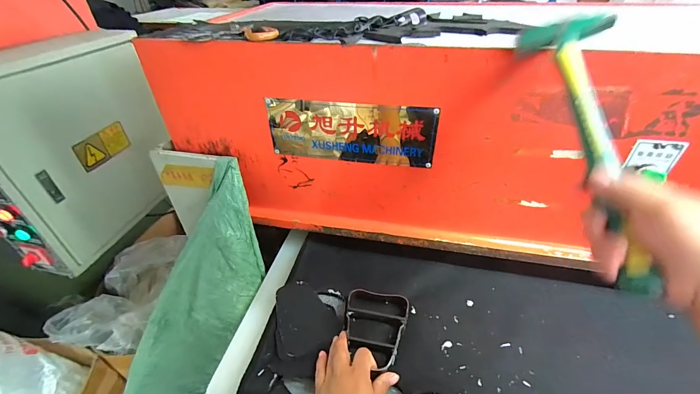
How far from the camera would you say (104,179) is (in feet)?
2.852

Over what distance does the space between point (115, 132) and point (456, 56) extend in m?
0.933

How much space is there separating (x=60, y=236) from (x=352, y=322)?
0.781 m

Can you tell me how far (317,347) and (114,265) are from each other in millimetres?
1036

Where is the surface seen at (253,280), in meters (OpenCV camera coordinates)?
(-0.182, 0.158, 0.589)

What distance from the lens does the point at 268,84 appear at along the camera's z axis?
0.489 metres

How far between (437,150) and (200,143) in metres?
0.433

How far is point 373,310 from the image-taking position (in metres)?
0.519

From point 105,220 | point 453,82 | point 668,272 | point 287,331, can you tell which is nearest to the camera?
point 668,272

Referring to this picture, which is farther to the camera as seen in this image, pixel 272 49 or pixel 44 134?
pixel 44 134

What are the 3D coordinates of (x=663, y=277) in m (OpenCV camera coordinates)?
(0.257, 0.066, 0.256)

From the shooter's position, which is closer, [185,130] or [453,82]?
[453,82]

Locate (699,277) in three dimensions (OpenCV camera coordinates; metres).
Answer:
(0.267, 0.062, 0.239)

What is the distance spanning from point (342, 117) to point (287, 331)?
0.354 m

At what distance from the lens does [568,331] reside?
0.494m

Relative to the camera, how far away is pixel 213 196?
57.1 cm

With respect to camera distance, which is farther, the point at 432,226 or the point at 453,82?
the point at 432,226

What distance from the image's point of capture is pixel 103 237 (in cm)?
87.8

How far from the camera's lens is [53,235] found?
30.21 inches

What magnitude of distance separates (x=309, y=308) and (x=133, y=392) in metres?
0.400

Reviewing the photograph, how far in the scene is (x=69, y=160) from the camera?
2.556 ft

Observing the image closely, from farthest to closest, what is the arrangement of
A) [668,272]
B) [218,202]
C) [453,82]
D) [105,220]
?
[105,220] → [218,202] → [453,82] → [668,272]

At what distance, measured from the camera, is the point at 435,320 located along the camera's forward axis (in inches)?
20.54
